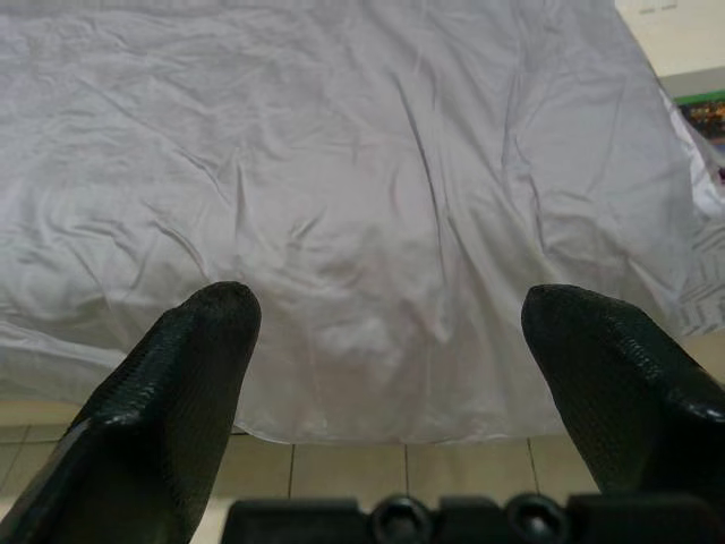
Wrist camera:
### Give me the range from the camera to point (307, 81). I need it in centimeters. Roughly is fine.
Point (307, 81) sits about 53 cm away.

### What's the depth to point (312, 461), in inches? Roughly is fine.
29 in or so.

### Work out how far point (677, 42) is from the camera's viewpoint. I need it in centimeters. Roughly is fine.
Depth: 45 cm.

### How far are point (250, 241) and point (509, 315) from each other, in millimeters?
Looks like 232 mm.

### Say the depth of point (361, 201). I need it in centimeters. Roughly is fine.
Roughly 40 cm.

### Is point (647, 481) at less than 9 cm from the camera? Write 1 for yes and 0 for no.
1

